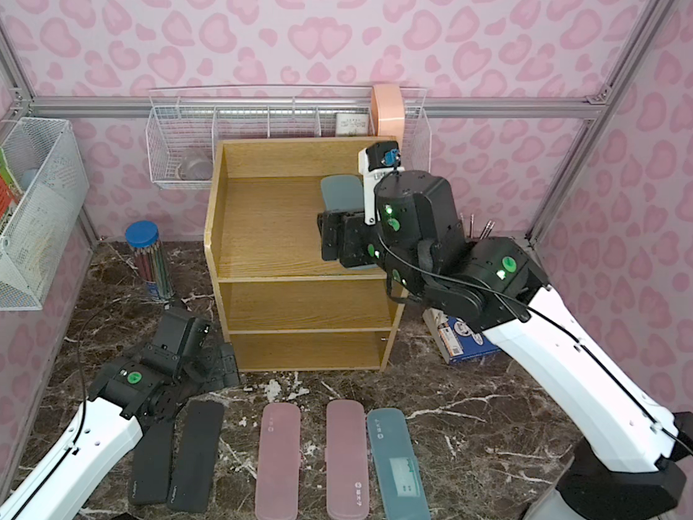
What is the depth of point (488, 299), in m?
0.415
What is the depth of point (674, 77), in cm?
82.6
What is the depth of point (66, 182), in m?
0.950
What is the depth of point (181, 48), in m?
0.906
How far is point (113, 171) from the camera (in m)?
1.118
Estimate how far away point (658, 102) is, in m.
0.865
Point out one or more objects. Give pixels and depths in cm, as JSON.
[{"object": "inner black pencil case", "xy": [200, 448], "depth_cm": 86.9}, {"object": "white wire back basket", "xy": [182, 127], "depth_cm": 98.5}, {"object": "white mesh side basket", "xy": [18, 269], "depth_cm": 74.0}, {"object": "pink box in basket", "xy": [388, 103], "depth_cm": 83.4}, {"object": "small white card in basket", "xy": [345, 123], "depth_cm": 93.6}, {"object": "blue-capped pencil tube", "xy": [142, 236], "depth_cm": 97.0}]
